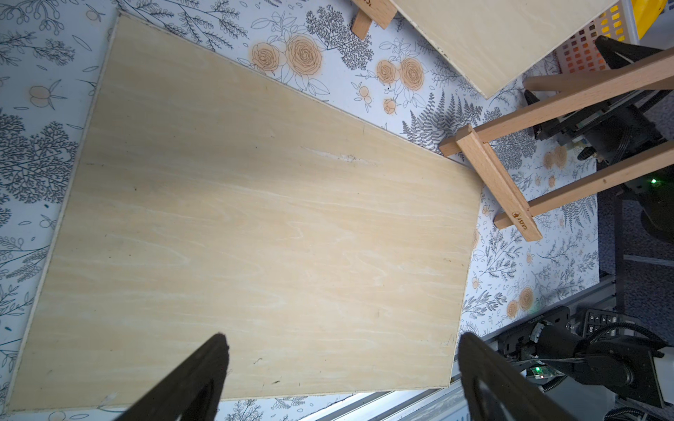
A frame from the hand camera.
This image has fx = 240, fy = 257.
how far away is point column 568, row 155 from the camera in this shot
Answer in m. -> 0.470 m.
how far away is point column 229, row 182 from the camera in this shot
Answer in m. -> 0.229 m.
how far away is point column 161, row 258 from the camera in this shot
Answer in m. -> 0.208 m.
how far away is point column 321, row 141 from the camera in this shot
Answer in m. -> 0.265 m.
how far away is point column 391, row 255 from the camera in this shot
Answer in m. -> 0.304 m.
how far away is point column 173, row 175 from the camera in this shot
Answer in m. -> 0.211 m.
